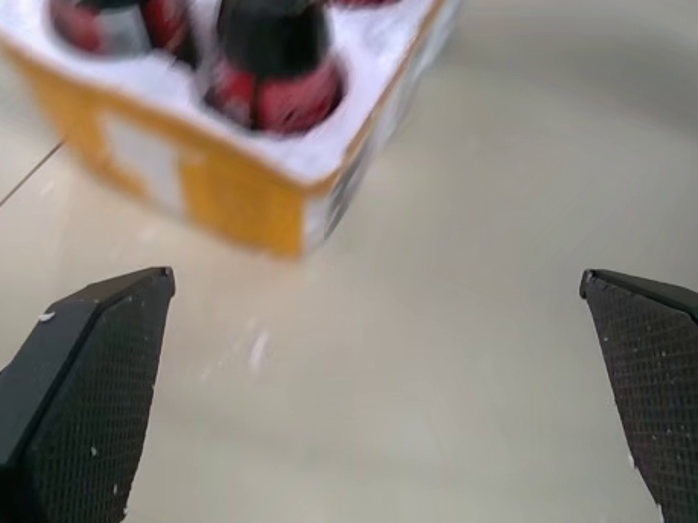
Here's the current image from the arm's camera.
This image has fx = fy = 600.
**Distance of point 78,172 from the lens? (Unit: cm)**
32.8 cm.

**What is the true 3D distance from point 362,46 to the crate seen at 233,181? (Unit: cm)
If it isn't there, say 'skip'.**
8.2 cm.

**How far would I have to move to get from point 72,318 to point 248,55 in a straight line? (Unit: cm)**
17.1 cm.

